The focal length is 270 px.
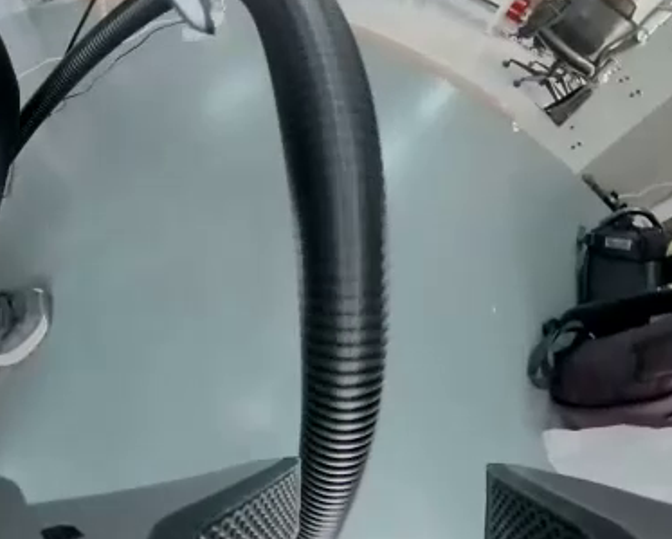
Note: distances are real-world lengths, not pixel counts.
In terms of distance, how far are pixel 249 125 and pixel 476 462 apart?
2.543 feet

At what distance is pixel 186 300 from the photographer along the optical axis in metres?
0.392

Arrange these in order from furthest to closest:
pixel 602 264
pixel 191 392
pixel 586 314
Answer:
pixel 602 264 → pixel 586 314 → pixel 191 392

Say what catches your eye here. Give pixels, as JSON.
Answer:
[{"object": "hose", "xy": [343, 244]}]

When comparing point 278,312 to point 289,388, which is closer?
point 289,388

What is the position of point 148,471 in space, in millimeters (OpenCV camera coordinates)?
(-271, 251, 279)

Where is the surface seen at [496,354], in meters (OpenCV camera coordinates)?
(0.294, 0.148, 0.428)

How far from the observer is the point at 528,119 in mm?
1569

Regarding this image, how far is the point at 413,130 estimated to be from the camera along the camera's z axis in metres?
0.656

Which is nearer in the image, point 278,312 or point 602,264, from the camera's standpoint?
point 278,312

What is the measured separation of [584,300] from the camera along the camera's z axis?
0.507 m

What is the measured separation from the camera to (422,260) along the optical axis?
1.598ft

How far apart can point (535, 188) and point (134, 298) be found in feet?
3.180

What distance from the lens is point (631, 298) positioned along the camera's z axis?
0.339m

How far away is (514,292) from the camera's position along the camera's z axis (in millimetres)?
496

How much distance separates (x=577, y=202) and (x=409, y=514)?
3.364ft

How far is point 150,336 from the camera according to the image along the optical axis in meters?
0.363

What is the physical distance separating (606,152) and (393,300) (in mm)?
1430
